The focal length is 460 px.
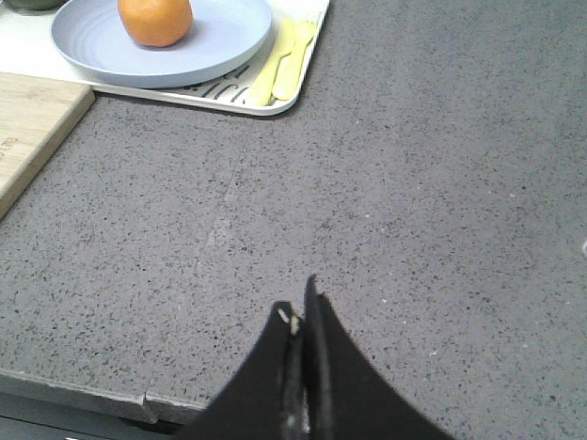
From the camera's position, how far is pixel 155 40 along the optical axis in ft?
1.53

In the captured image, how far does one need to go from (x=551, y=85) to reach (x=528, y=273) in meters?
0.24

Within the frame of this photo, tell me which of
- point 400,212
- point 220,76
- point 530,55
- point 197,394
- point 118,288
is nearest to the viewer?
point 197,394

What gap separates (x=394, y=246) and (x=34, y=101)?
34.2cm

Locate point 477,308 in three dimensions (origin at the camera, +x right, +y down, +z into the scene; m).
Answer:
(0.120, 0.058, 0.306)

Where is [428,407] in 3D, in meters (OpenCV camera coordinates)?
(0.076, 0.106, 0.267)

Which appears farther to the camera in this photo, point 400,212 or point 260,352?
point 400,212

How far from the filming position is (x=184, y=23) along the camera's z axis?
1.539 ft

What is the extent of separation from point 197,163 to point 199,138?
1.22 inches

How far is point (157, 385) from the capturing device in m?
0.27

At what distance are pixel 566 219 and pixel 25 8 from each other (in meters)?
0.60

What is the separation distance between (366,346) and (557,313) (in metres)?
0.13

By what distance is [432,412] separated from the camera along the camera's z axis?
0.27 meters

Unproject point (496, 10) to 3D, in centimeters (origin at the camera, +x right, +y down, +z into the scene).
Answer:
(24.7, -25.5, 56.3)

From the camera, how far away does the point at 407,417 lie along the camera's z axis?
6.7cm

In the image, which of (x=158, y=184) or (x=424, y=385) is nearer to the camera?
(x=424, y=385)

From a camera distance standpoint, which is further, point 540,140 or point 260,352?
point 540,140

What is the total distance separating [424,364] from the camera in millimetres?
283

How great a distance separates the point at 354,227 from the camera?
0.35 meters

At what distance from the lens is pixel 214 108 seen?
0.43 meters

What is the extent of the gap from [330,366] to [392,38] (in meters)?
0.51

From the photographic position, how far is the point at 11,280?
31.8 cm

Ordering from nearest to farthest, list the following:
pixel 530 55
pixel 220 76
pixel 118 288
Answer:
pixel 118 288 < pixel 220 76 < pixel 530 55
